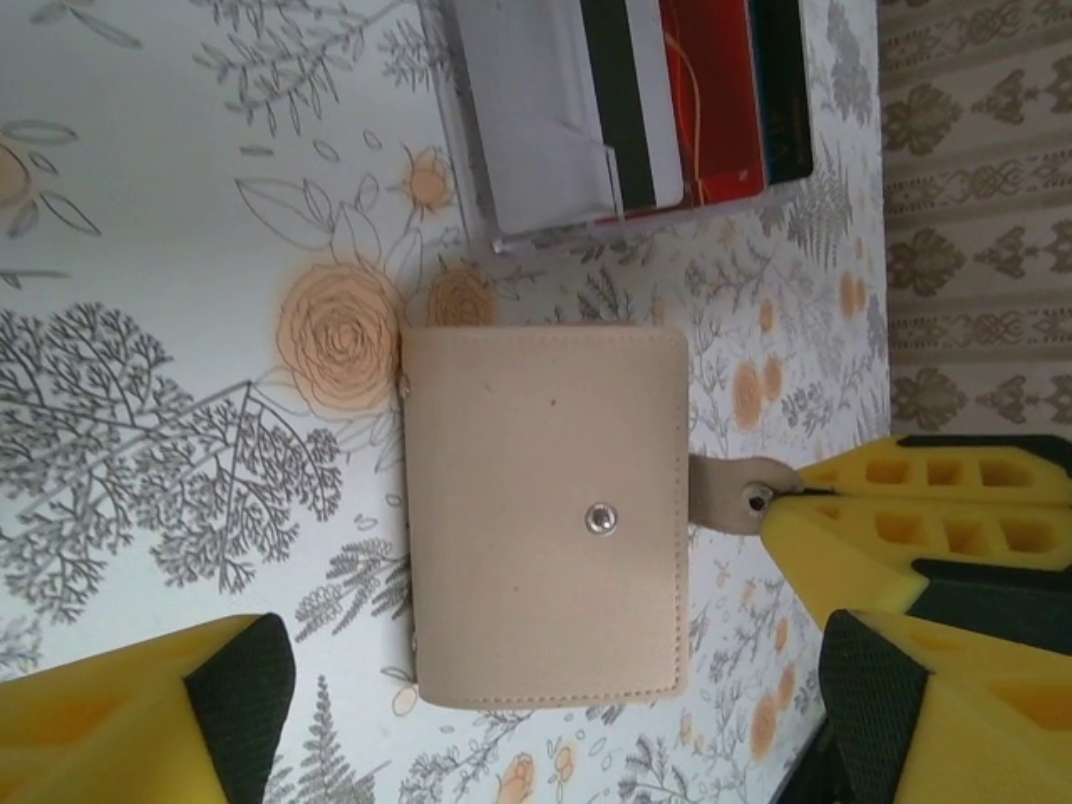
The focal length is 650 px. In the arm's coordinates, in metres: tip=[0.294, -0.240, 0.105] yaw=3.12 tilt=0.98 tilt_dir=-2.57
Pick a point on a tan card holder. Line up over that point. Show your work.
Tan card holder: at (551, 513)
Spot straight below the gripper: (250, 564)
Offset right in the image ≈ 0.063 m
Offset up in the image ≈ 0.007 m
Image right, in the arm's axes = (cos(yaw), sin(yaw)) = (cos(3.12), sin(3.12)) = (-1.000, 0.022)
Image up, in the arm's axes = (-sin(yaw), cos(yaw)) = (-0.022, -1.000)
Move = offset right * image right + offset up * image up = 0.063 * (-1.000, 0.022) + 0.007 * (-0.022, -1.000) = (-0.063, -0.006) m
New position = tip + move = (0.294, -0.240) + (-0.063, -0.006) = (0.231, -0.246) m
Distance to move = sqrt((-0.063)^2 + (-0.006)^2) = 0.063 m
Lined up before the move (within 0.02 m)? 0.063 >= 0.02, so no
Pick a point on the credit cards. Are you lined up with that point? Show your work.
Credit cards: at (669, 101)
Spot straight below the gripper: (250, 564)
Offset right in the image ≈ 0.099 m
Offset up in the image ≈ 0.128 m
Image right, in the arm's axes = (cos(yaw), sin(yaw)) = (cos(3.12), sin(3.12)) = (-1.000, 0.022)
Image up, in the arm's axes = (-sin(yaw), cos(yaw)) = (-0.022, -1.000)
Move = offset right * image right + offset up * image up = 0.099 * (-1.000, 0.022) + 0.128 * (-0.022, -1.000) = (-0.102, -0.126) m
New position = tip + move = (0.294, -0.240) + (-0.102, -0.126) = (0.192, -0.366) m
Distance to move = sqrt((-0.102)^2 + (-0.126)^2) = 0.162 m
Lined up (within 0.02 m)? 0.162 >= 0.02, so no
